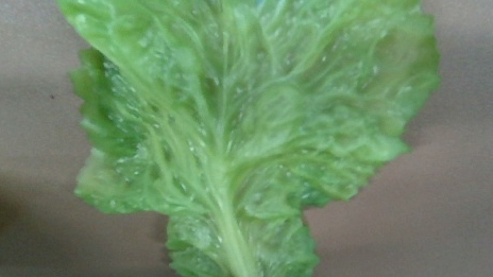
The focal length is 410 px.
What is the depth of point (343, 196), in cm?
14.2
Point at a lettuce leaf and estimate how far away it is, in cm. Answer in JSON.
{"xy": [259, 68], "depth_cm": 12.1}
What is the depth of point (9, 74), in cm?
14.2
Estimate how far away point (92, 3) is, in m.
0.111
